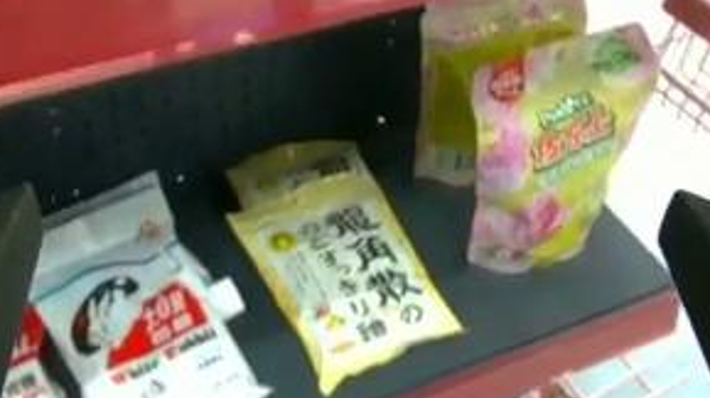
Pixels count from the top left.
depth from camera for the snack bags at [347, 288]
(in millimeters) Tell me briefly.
The camera is 664 mm from the snack bags at [347, 288].
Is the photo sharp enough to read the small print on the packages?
No, the image is blurry and low in resolution, so the small print can't be read.
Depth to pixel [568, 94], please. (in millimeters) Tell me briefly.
Roughly 650 mm from the viewpoint.
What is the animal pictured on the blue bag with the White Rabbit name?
The bag with the White Rabbit name is mostly white, not blue, and it appears to show a rabbit.
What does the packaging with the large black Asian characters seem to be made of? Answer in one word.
Plastic
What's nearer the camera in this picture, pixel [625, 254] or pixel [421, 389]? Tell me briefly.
Pixel [421, 389] is closer to the camera.
